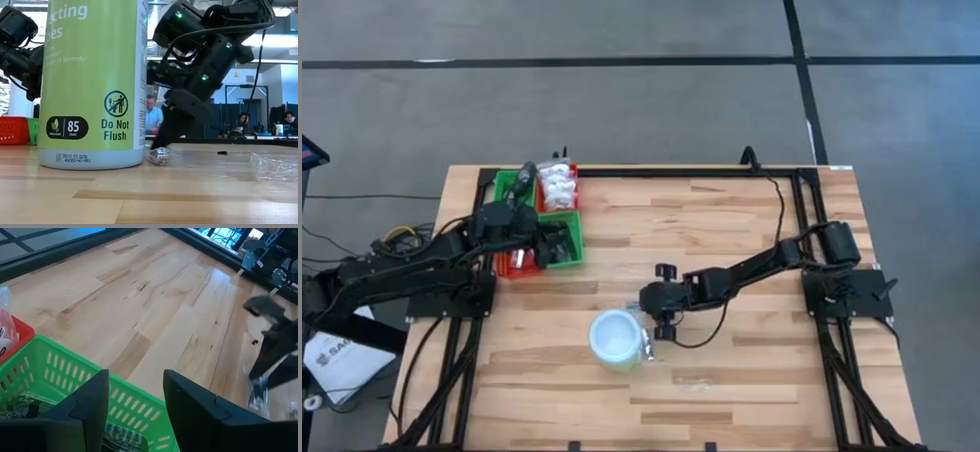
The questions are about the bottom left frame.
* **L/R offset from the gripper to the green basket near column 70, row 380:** left 6.0 cm
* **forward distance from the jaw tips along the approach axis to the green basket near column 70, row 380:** 7.4 cm
